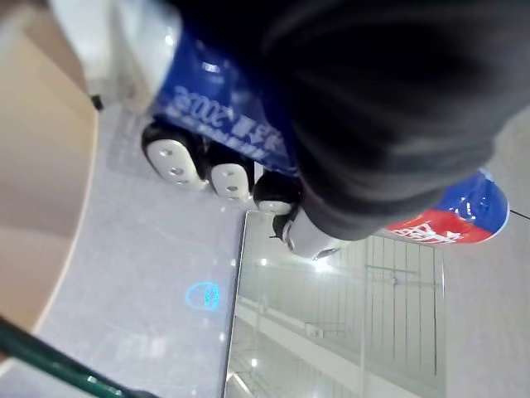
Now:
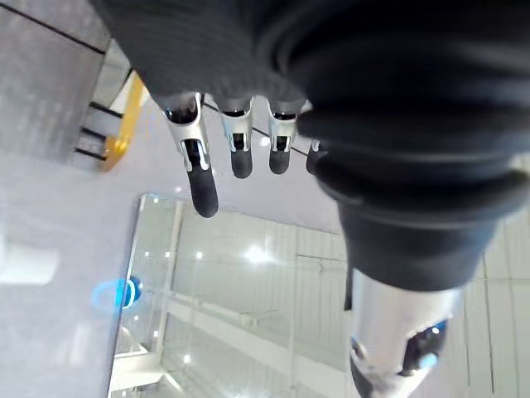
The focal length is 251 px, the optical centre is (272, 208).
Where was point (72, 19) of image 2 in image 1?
hidden
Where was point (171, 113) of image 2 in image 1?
on the gripper
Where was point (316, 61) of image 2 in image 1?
on the gripper
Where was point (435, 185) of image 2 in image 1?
moved
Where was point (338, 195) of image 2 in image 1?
moved
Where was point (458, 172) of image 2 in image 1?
moved
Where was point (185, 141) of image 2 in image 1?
moved
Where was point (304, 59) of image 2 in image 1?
on the gripper
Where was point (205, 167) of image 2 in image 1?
moved
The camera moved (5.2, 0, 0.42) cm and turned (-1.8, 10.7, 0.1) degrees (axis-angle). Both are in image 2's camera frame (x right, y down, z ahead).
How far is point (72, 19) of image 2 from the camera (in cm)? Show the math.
In image 1: hidden, so can't triangulate
Depth by eye ~ 36.0 cm
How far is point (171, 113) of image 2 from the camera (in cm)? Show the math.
In image 1: it moves with the camera, so can't triangulate
Depth by eye ~ 11.3 cm
